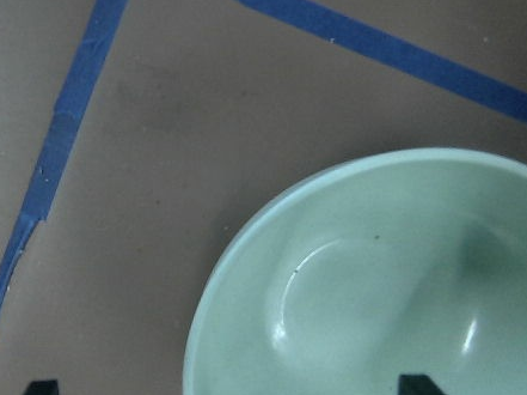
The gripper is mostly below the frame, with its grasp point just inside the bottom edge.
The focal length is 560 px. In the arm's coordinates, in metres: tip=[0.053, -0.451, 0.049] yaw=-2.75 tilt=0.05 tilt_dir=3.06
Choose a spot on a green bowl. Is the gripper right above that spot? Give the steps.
Green bowl: pixel (416, 260)
Spot straight below the gripper: (218, 360)
Error right in the image ≈ 0.076 m
Error up in the image ≈ 0.024 m
Image right, in the arm's axes = (cos(yaw), sin(yaw)) = (cos(-2.75), sin(-2.75)) = (-0.924, -0.382)
Image up, in the arm's axes = (-sin(yaw), cos(yaw)) = (0.382, -0.924)
Move = error right × image right + error up × image up = 0.076 × (-0.924, -0.382) + 0.024 × (0.382, -0.924) = (-0.061, -0.051) m
Goal = tip + move = (0.053, -0.451) + (-0.061, -0.051) = (-0.008, -0.502) m
Length of the move = √((-0.061)² + (-0.051)²) = 0.080 m
Lined up (within 0.02 m)? 0.080 ≥ 0.02, so no
